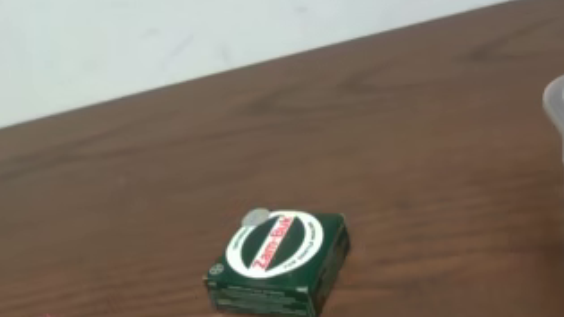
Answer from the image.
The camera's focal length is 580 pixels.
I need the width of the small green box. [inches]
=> 2.6 inches
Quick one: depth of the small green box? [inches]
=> 12.2 inches
